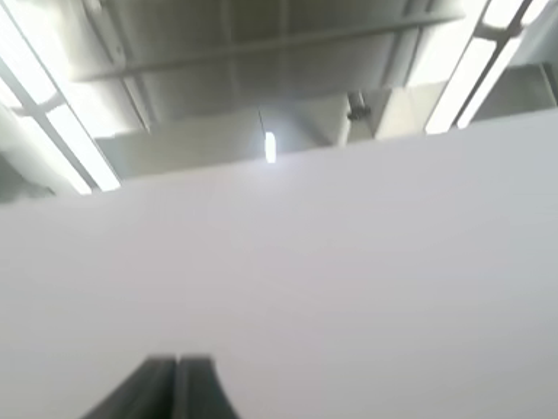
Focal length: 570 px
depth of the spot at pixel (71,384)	0.56 meters
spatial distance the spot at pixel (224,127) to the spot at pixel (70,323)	3.19 meters
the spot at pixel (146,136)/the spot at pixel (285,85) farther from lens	the spot at pixel (146,136)
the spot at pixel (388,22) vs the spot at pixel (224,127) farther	the spot at pixel (224,127)
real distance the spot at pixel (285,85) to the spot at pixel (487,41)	0.90 meters
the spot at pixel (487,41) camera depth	2.42 meters
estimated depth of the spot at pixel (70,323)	0.59 meters
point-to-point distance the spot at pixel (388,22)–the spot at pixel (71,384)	2.25 meters
